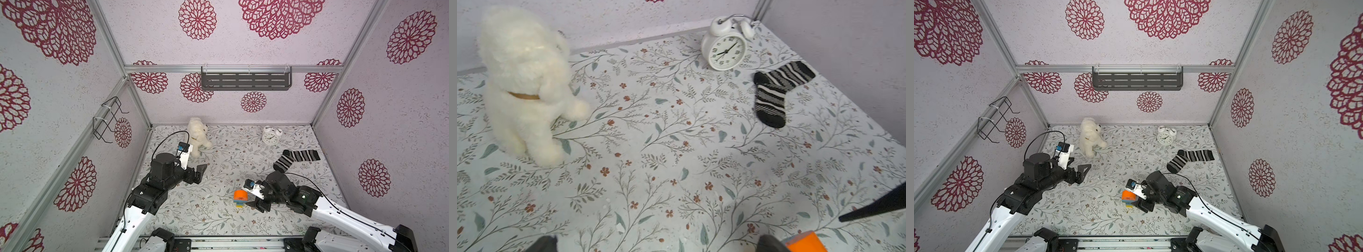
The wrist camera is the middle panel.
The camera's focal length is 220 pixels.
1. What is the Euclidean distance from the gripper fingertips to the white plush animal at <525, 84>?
10.7 inches.
